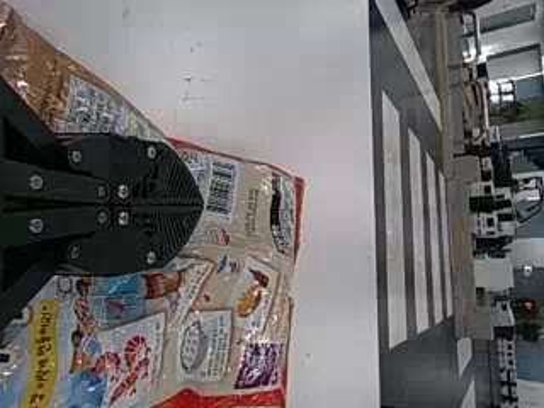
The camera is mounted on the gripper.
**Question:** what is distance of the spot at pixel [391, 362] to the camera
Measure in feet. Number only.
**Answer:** 9.5

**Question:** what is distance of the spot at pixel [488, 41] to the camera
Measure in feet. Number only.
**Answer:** 38.4

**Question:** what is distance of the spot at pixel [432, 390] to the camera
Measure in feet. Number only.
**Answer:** 13.0

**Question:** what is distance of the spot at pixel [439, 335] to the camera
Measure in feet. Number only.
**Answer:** 14.8

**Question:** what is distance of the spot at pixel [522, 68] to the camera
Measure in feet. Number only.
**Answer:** 37.9

